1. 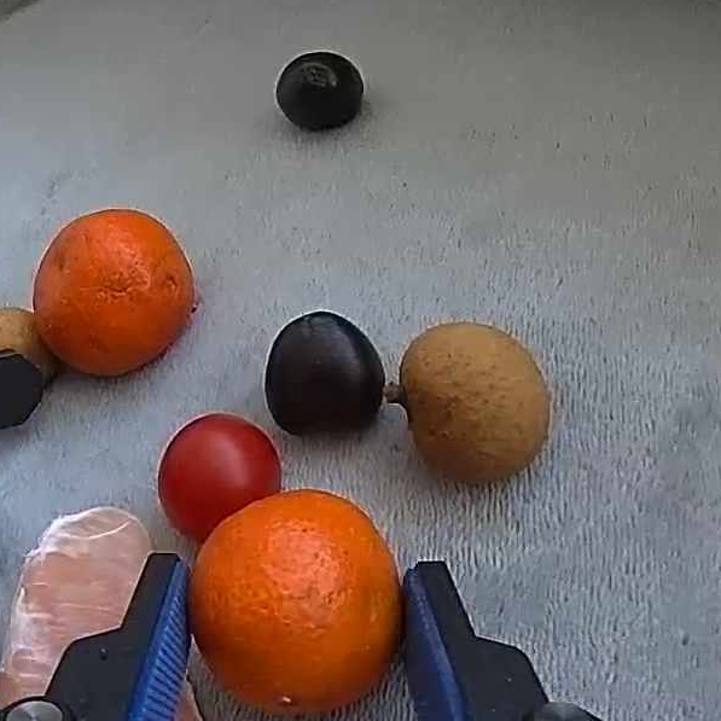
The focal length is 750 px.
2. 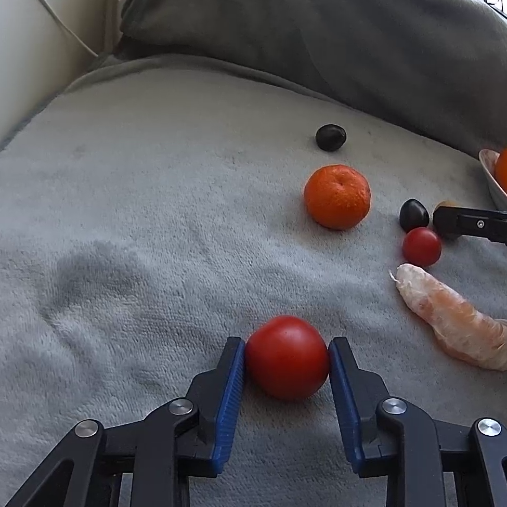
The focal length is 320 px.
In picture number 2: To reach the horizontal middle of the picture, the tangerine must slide left.
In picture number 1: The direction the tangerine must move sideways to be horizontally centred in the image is right.
